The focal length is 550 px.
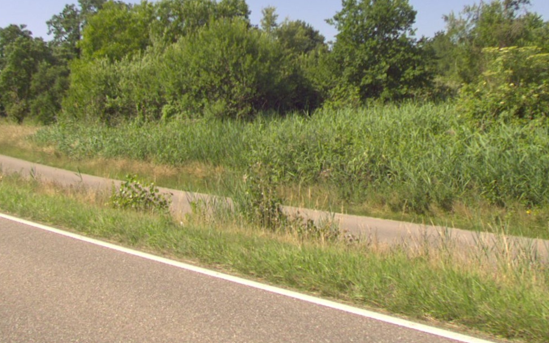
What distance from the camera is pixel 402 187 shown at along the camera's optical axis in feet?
48.9

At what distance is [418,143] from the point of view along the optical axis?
64.4ft

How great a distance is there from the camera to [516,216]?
13.1m

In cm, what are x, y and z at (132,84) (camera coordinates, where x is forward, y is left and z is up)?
(3020, 800, 479)

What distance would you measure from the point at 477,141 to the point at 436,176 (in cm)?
199

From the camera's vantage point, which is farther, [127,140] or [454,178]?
[127,140]

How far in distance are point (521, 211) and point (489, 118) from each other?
4802 mm

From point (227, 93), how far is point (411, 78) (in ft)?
36.1

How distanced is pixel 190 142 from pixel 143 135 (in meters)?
4.17

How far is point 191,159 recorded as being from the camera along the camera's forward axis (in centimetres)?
2129

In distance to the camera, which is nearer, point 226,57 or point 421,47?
point 226,57

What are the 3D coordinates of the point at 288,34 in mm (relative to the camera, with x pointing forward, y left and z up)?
(49092, -1295, 12181)

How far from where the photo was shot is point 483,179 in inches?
545

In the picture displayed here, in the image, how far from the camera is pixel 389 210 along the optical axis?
15.0m

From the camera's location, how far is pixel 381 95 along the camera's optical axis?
98.8ft

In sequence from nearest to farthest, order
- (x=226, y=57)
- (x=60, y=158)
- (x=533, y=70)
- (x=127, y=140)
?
1. (x=533, y=70)
2. (x=127, y=140)
3. (x=226, y=57)
4. (x=60, y=158)

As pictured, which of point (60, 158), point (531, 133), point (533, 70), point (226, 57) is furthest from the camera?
point (60, 158)

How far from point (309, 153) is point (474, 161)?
18.4 feet

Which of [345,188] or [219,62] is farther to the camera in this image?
[219,62]

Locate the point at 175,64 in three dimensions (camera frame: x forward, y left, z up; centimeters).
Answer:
(2731, 505, 531)

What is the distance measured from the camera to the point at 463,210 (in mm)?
13913

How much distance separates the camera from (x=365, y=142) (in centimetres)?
1769

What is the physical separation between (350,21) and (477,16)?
25.7 ft
